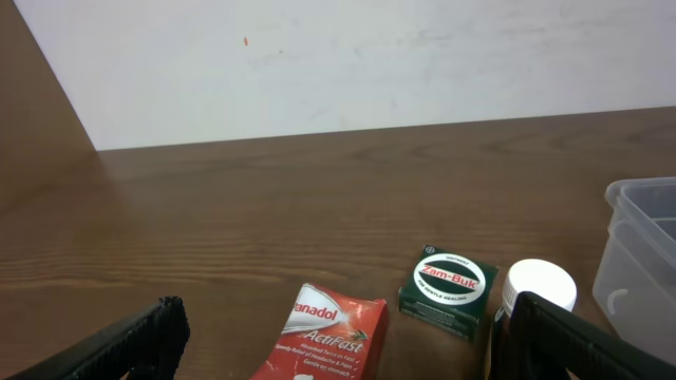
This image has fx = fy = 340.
**Question:** Sweeping across the image from its right edge, which of the red Panadol packet at [330, 342] or the white cap at [536, 276] would the gripper draw level with first?
a) the white cap
b) the red Panadol packet
**Answer:** a) the white cap

**Question:** Which sits closer to the frame's right border: the white cap at [536, 276] or the red Panadol packet at [330, 342]?
a) the white cap
b) the red Panadol packet
**Answer:** a) the white cap

**Question:** Which direction, left or right, would you tug the green Zam-Buk box at [445, 293] to get it farther from the middle of the image?
a) right
b) left
**Answer:** a) right

